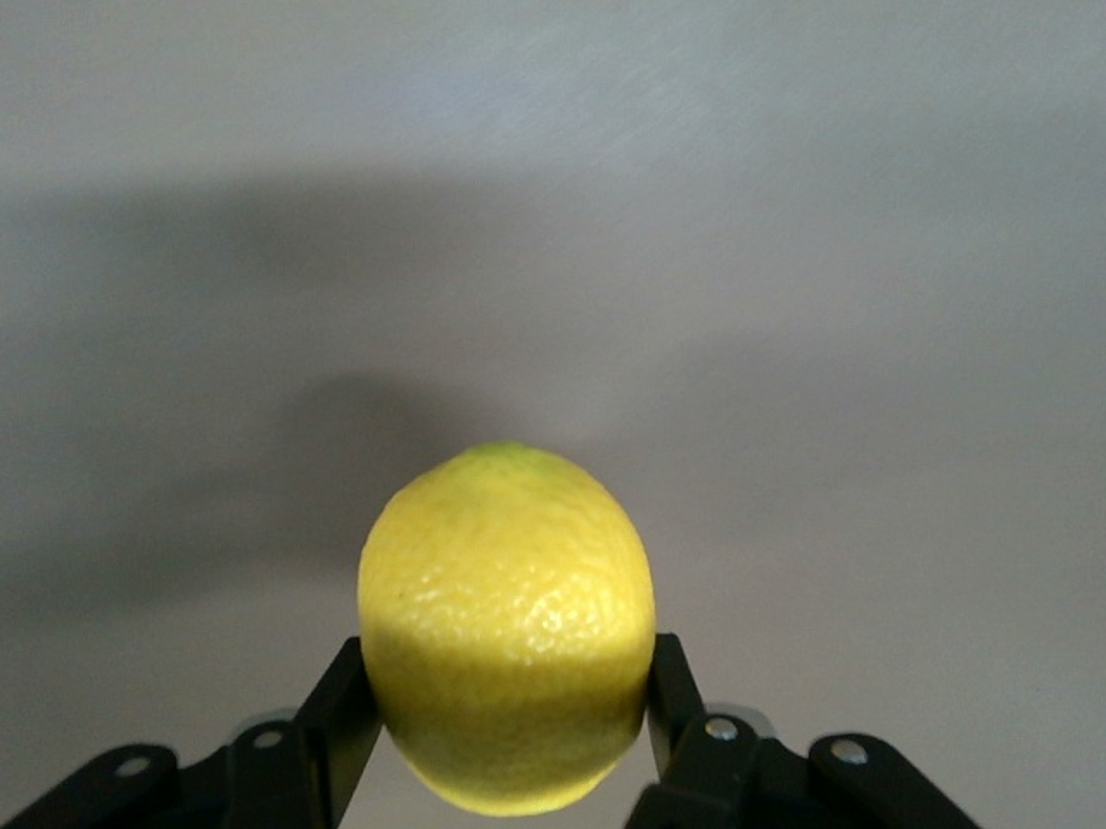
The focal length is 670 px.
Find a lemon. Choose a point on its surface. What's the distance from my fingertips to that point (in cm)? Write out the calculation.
Where the fingertips would meet: at (513, 660), depth ≈ 16.4 cm
Lemon: at (505, 586), depth ≈ 12.1 cm
Forward = object depth − fingertip depth = 12.1 − 16.4 = -4.3 cm
Right of the fingertips ≈ 0.1 cm
Down from the fingertips ≈ -2.9 cm
Total distance = √(forward² + right² + down²) = √((-4.3)² + 0.1² + (-2.9)²) = 5.2 cm
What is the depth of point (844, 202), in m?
0.23
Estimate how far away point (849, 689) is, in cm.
32.1
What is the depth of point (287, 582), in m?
0.26
